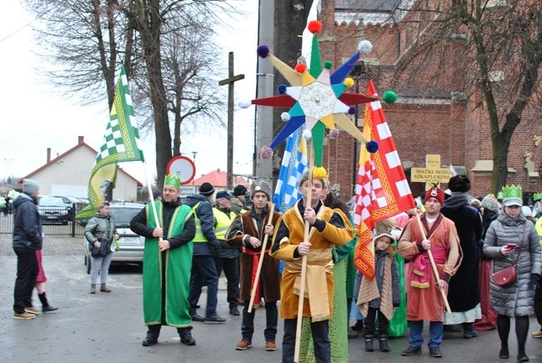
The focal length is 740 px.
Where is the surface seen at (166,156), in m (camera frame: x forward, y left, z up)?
(24.17, 3.41, 0.82)

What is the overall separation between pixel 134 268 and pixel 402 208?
34.4ft

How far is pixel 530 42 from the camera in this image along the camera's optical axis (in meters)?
14.8

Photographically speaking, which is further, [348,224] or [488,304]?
[488,304]

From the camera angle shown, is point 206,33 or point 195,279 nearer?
point 195,279

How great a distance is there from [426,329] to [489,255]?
264cm

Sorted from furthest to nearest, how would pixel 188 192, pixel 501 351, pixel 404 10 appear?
pixel 188 192 → pixel 404 10 → pixel 501 351

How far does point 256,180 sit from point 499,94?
1101 centimetres

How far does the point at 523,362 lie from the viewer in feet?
26.2

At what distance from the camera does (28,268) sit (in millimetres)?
10125

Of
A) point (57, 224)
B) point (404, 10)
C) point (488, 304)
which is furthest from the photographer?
point (57, 224)

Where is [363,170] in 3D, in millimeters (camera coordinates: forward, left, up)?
(9078, -1129, 133)

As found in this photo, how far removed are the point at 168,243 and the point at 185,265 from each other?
1.34ft

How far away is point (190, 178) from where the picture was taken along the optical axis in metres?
17.0

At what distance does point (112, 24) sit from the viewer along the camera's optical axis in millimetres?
23125

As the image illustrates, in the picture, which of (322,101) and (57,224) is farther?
(57,224)

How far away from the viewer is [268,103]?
704 cm

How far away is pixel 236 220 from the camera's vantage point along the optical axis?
8922 mm

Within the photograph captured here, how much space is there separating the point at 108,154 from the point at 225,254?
8.68ft

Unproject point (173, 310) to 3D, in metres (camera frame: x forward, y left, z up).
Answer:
(8.39, 1.11, -1.45)

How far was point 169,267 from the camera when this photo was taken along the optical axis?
8.44 metres

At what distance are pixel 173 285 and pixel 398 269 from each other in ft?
9.19

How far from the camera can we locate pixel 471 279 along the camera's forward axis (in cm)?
932
